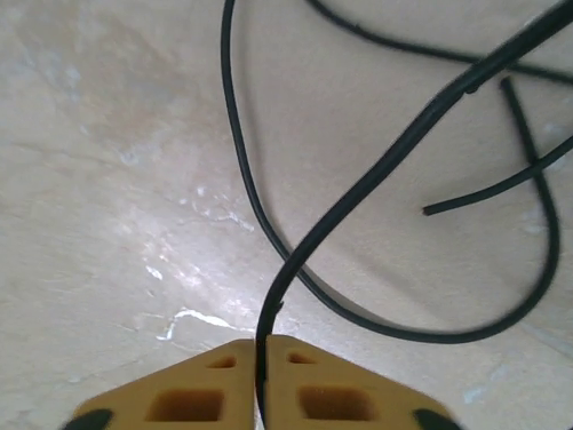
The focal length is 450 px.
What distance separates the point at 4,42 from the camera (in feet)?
0.534

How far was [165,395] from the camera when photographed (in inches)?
2.79

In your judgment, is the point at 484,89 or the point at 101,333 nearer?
the point at 484,89

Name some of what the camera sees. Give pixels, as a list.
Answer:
- black cable (435, 117)

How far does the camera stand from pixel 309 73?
0.497 ft

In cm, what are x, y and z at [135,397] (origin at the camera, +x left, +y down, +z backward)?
(2.3, 2.8, -6.8)

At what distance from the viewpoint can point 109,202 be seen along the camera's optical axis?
16.9 cm

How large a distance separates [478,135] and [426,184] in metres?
0.023

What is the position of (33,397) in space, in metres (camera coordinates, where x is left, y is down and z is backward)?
(0.109, 0.079, -0.190)

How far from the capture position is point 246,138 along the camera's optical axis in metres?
0.158

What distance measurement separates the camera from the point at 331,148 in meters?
0.155

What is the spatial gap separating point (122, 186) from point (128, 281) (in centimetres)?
3.8

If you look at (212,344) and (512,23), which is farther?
(212,344)

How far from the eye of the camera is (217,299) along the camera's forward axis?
0.560ft

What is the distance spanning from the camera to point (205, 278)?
6.69 inches

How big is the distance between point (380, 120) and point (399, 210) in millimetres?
31

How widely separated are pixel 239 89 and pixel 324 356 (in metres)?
0.103
